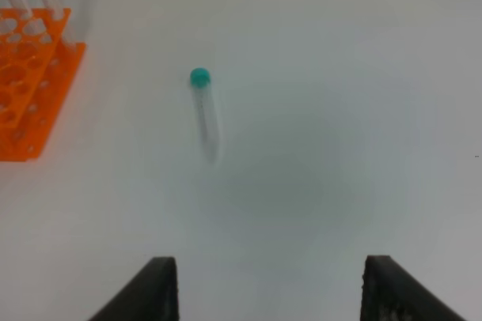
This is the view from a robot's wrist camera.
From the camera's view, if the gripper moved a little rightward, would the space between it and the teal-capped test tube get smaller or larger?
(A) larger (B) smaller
(A)
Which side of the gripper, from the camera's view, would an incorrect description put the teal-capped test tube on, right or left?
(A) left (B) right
(B)
